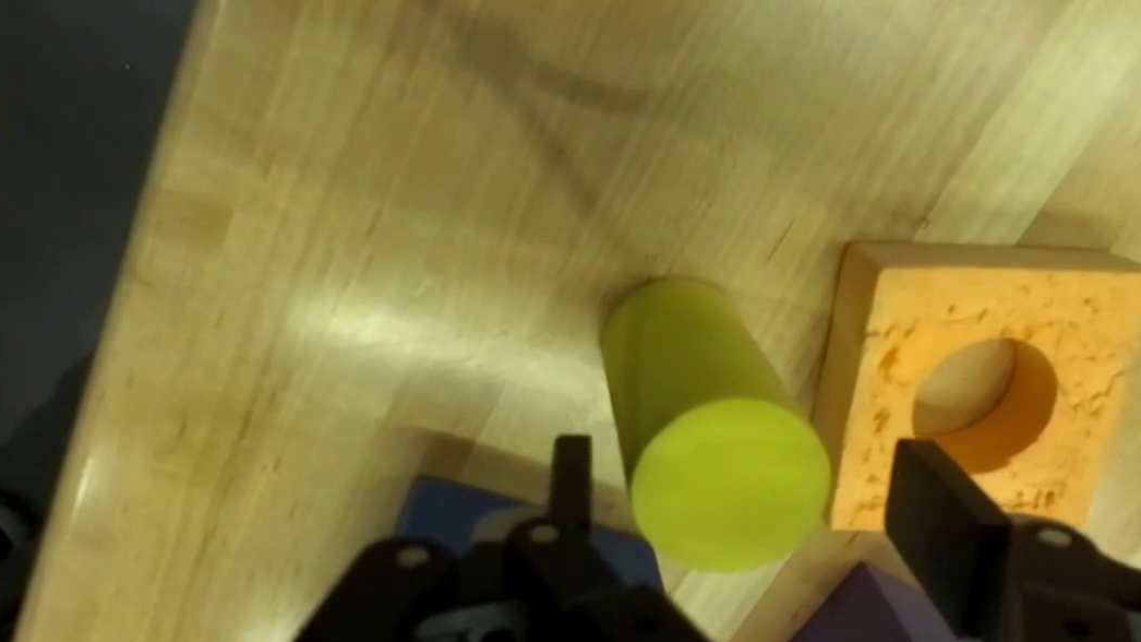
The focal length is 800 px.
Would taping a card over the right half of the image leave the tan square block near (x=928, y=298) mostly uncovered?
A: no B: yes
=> A
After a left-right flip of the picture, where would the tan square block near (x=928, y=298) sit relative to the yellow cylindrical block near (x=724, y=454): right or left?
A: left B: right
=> A
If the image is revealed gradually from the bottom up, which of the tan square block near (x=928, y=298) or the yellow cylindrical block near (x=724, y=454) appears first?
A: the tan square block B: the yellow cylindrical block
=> B
